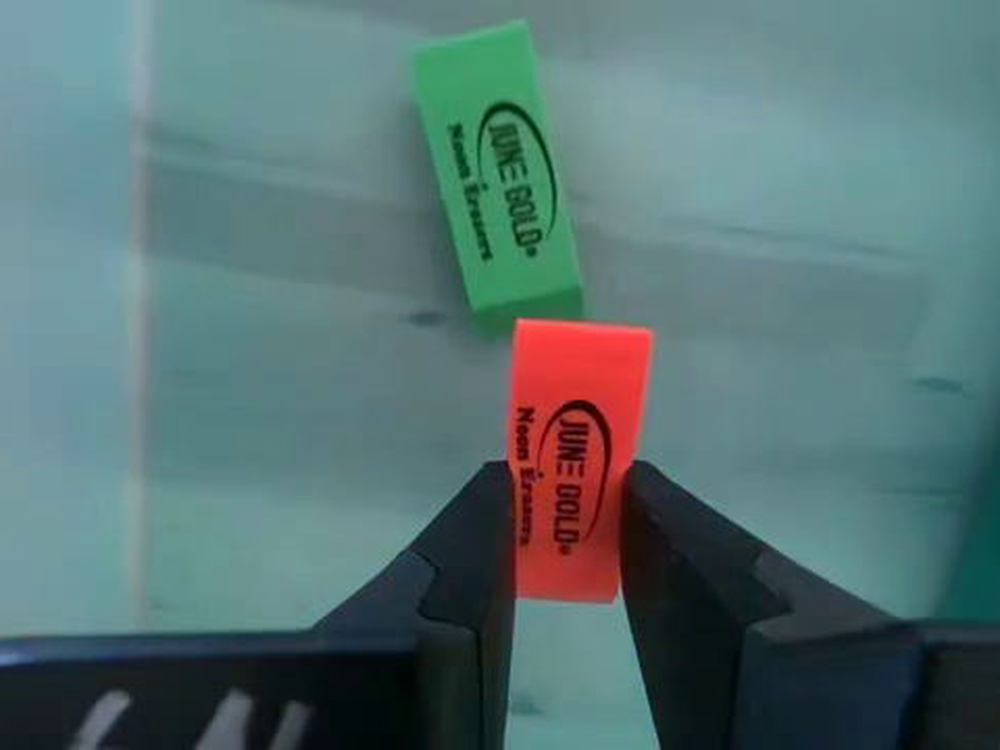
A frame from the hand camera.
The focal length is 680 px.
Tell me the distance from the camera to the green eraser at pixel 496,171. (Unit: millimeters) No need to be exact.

111 mm

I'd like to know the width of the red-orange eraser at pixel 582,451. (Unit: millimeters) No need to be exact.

18 mm

